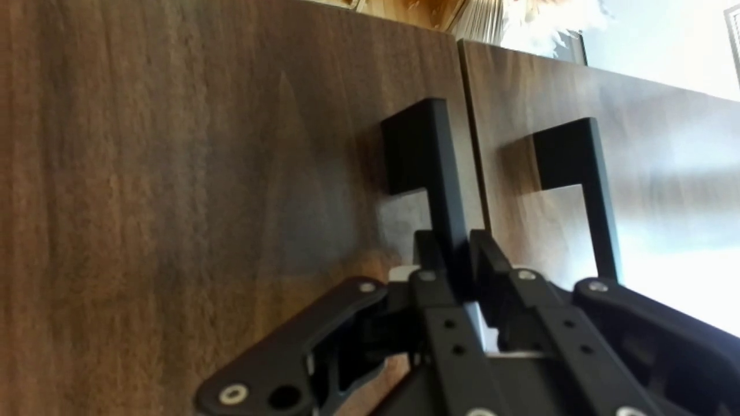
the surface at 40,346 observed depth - 0.112 m.
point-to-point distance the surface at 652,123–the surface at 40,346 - 0.375 m.
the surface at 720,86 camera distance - 2.042 m.
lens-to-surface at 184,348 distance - 0.130 m.
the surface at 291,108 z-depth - 0.161 m.
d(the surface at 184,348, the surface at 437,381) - 0.088 m.
